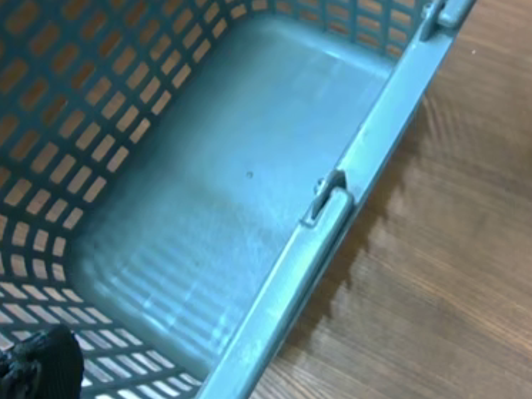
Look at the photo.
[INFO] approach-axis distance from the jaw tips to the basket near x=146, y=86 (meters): 0.376
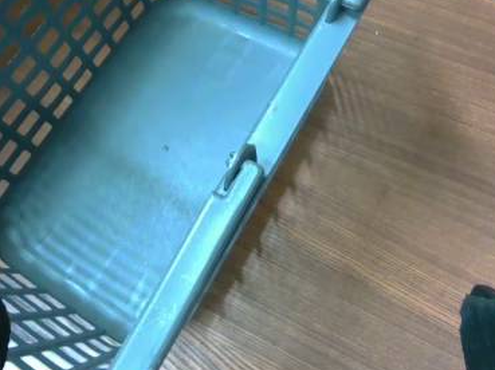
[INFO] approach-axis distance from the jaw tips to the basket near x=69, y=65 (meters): 0.373
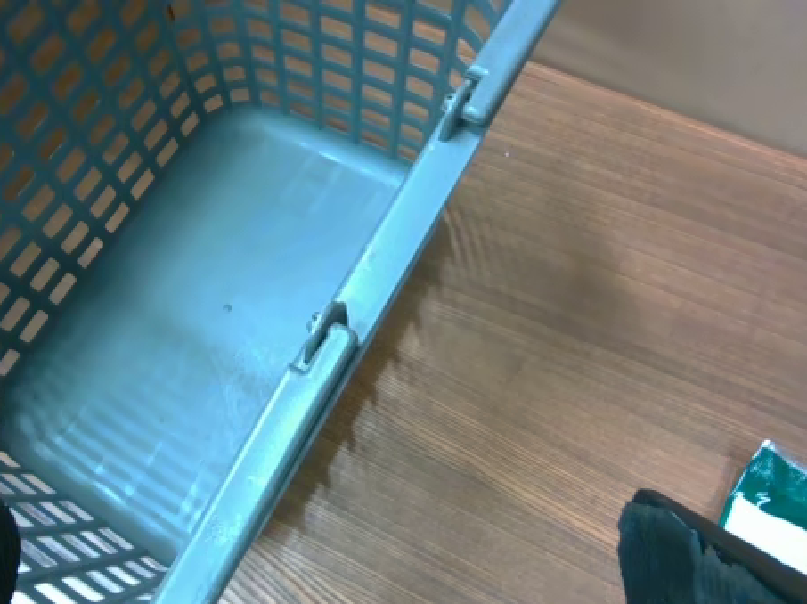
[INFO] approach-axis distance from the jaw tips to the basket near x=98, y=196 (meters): 0.375
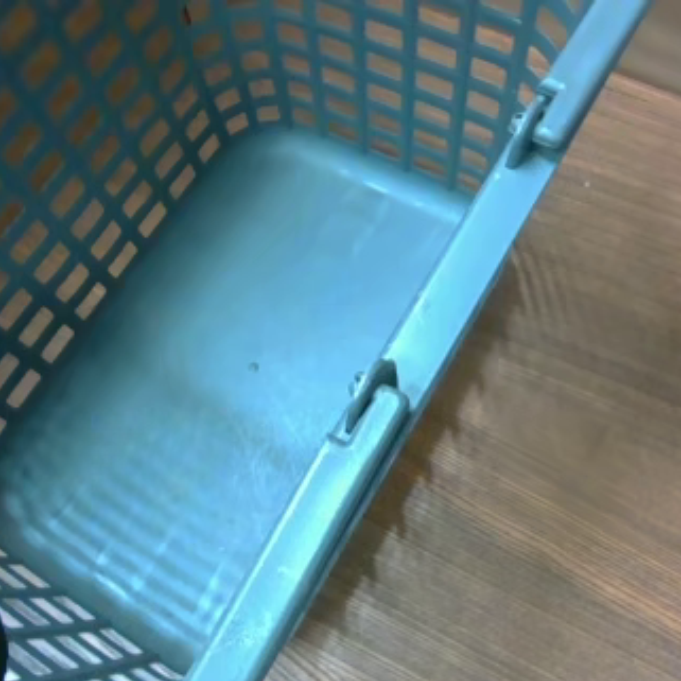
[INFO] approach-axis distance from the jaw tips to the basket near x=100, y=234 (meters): 0.374
